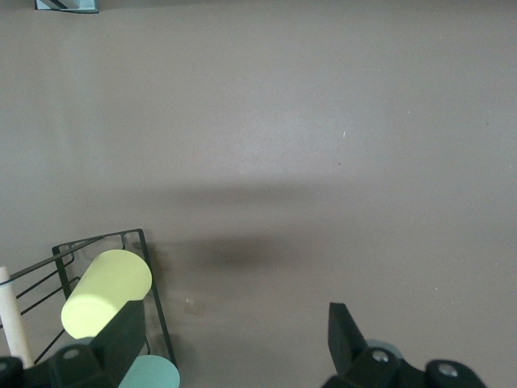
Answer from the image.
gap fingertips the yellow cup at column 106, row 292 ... 21cm.
